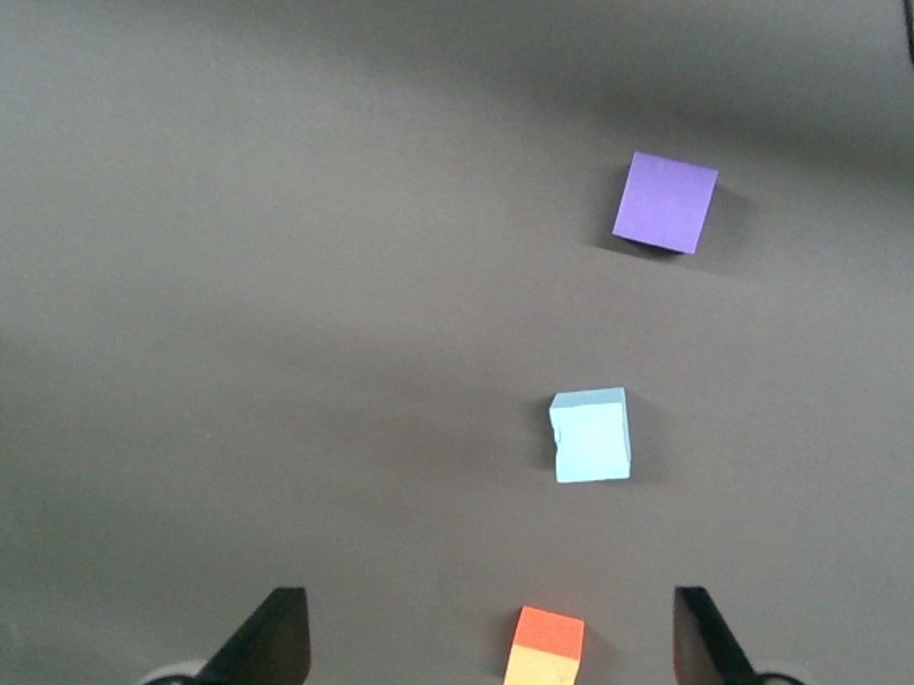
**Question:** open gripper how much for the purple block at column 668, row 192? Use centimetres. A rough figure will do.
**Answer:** 6

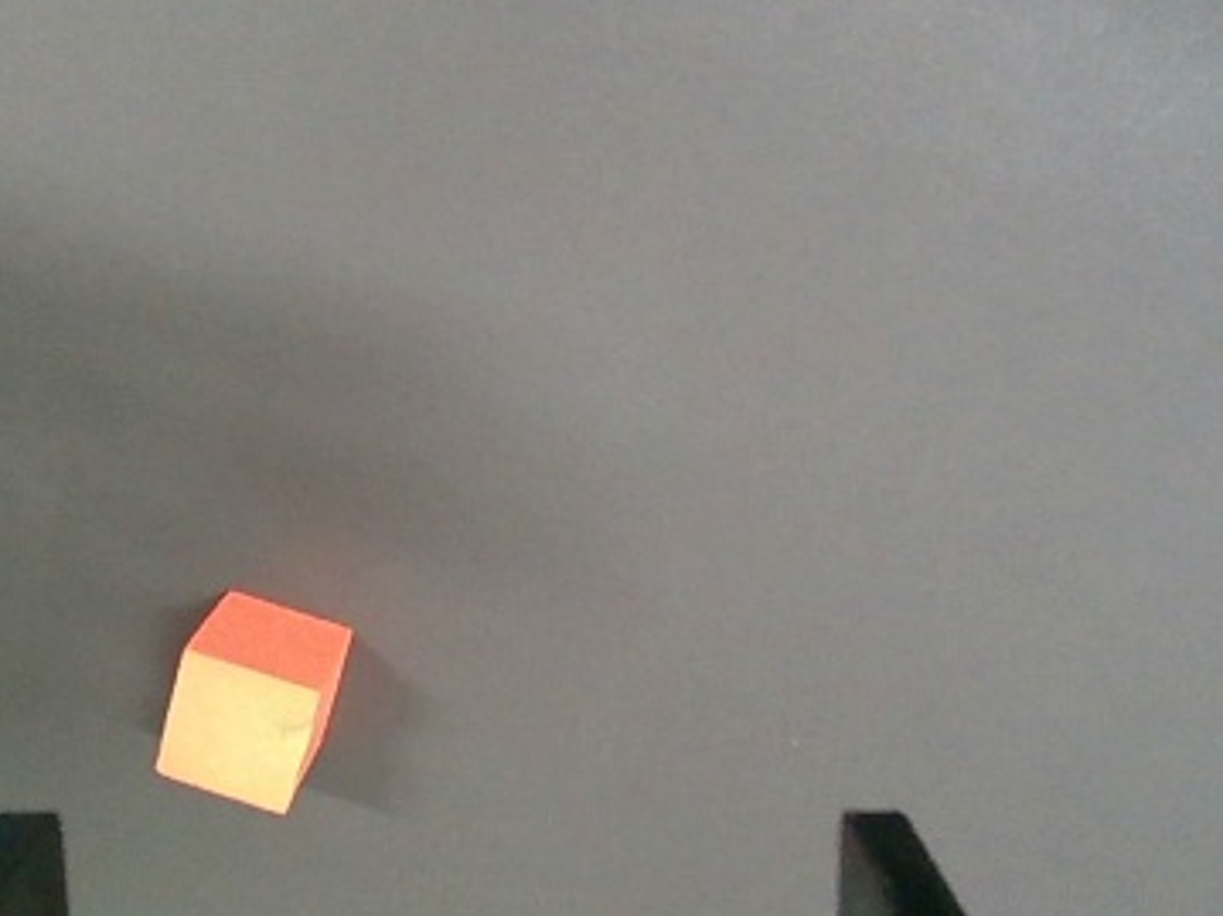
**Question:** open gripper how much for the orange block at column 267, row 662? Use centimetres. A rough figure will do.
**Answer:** 6

